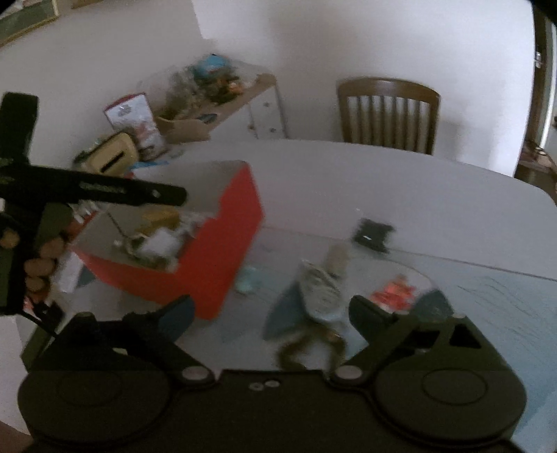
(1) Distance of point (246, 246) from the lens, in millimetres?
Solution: 388
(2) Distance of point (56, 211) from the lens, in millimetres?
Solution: 145
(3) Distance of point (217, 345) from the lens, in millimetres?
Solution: 294
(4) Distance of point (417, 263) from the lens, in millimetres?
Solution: 315
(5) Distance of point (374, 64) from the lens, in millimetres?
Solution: 871
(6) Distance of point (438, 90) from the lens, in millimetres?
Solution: 823
